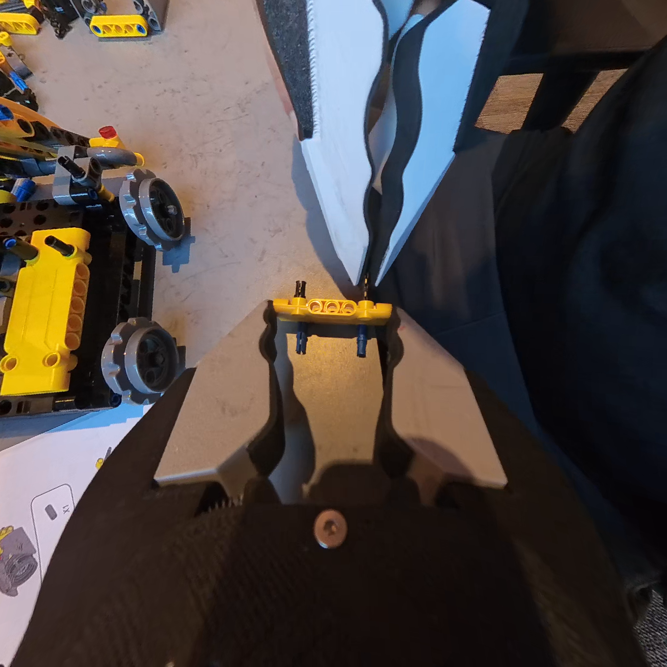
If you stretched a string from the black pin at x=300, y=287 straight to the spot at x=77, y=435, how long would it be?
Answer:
Roughly 0.135 m in a straight line.
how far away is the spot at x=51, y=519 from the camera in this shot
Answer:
0.131 m, roughly.
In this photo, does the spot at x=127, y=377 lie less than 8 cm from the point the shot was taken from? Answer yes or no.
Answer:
No.
